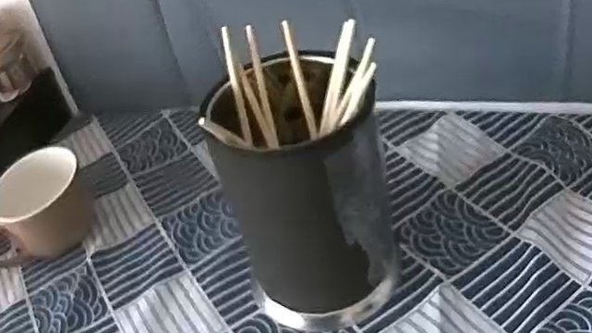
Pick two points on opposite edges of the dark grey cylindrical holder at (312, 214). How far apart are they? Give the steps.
Physical size ≈ 9.9 cm
Edge pixels: (243, 239), (387, 197)
Size in the image = sqrt((387 - 243)^2 + (239 - 197)^2) = 150 px
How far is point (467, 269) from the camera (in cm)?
42.8
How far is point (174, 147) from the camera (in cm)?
59.9
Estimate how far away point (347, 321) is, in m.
0.406
